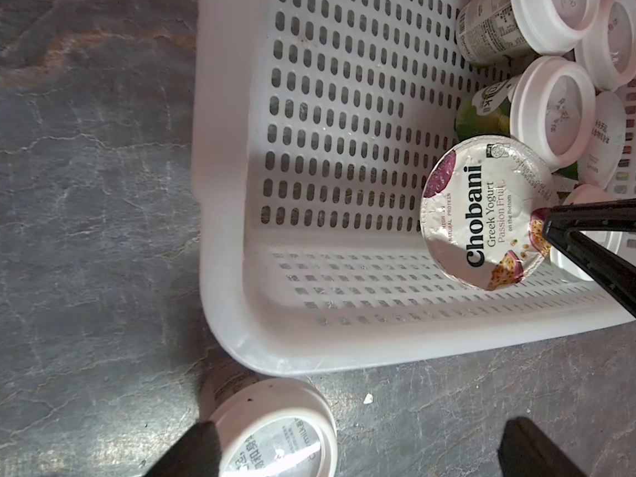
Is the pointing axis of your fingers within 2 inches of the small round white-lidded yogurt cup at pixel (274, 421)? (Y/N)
N

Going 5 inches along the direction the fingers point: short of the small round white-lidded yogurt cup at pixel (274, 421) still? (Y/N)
N

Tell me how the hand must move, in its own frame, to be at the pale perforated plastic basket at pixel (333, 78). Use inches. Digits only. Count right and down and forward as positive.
-0.7, -2.3, +7.9

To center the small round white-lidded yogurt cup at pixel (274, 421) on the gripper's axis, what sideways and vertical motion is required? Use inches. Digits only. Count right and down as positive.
-1.6, +2.5

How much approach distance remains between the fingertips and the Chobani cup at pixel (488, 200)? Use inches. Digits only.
6.2

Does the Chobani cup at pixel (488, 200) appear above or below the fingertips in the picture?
above

